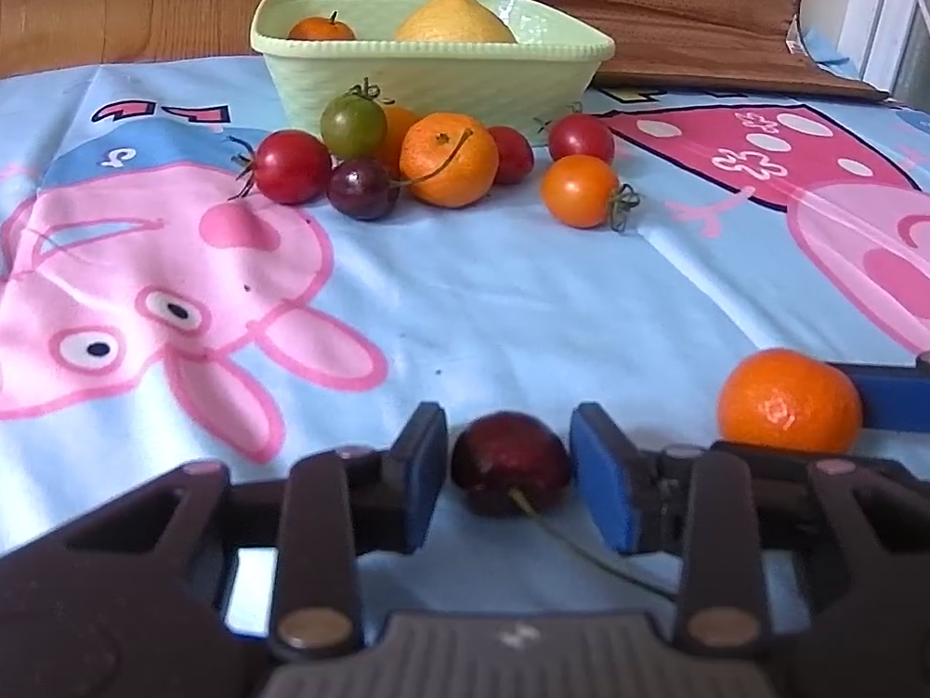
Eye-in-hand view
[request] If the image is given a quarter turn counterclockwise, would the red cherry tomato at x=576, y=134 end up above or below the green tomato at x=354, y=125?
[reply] above
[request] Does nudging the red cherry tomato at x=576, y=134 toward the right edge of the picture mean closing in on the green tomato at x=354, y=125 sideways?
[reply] no
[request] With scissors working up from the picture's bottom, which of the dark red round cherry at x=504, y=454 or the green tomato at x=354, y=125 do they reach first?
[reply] the dark red round cherry
